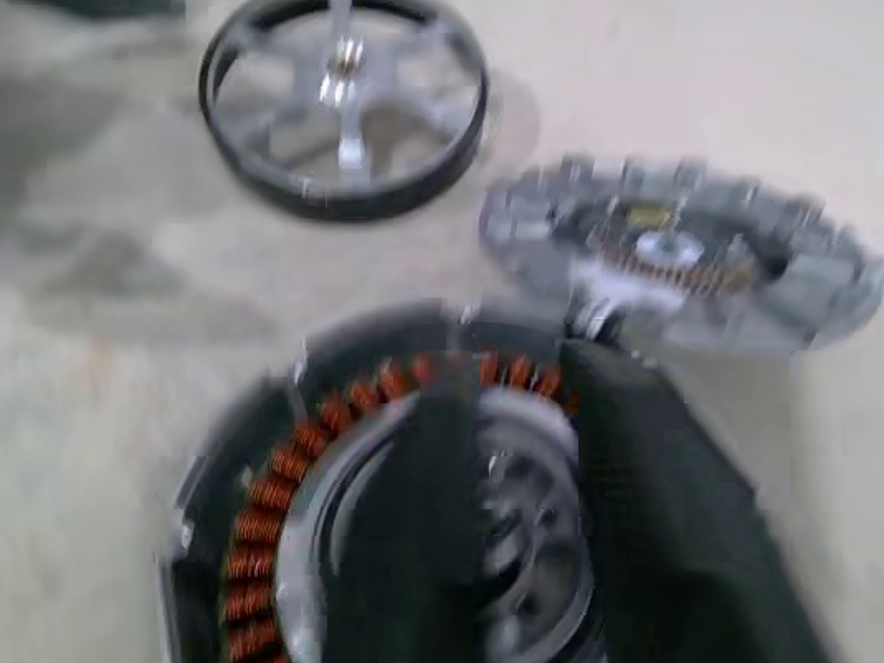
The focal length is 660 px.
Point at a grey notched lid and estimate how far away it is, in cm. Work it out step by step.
Pixel: (712, 262)
Opposite edges: (482, 221), (883, 285)
Size in the image = √((883 − 482)² + (285 − 221)²) = 406 px
Real size ≈ 7.9 cm
Distance = focal length × real size ÷ size in the image = 660 × 7.9 ÷ 406 = 12.8 cm
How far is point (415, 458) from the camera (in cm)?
7.0
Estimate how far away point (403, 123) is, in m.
0.178
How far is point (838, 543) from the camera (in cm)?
11.6
